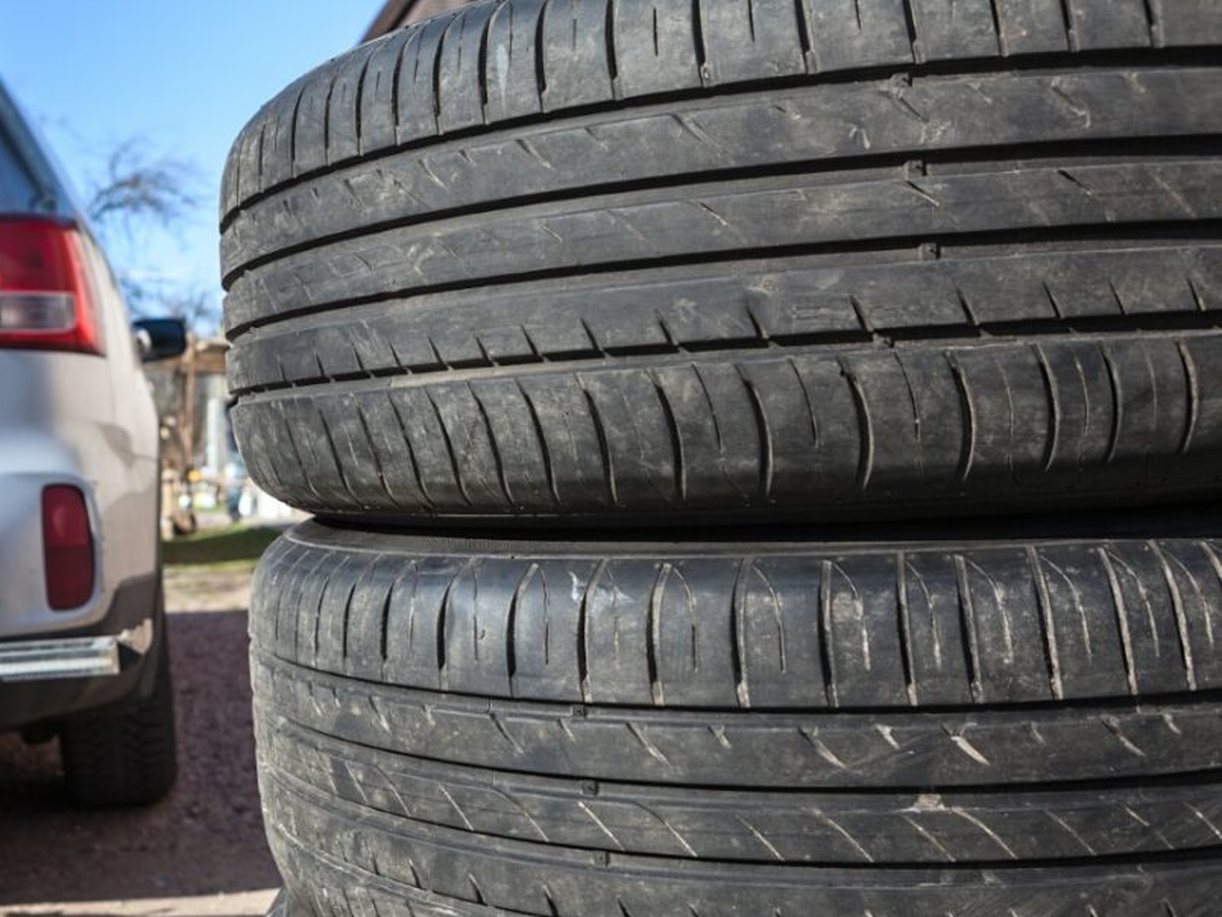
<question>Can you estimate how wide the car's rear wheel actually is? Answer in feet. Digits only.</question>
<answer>0.8</answer>
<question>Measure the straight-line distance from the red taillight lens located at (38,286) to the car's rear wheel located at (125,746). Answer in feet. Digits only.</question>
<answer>4.1</answer>
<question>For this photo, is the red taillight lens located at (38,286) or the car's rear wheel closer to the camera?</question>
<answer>red taillight lens</answer>
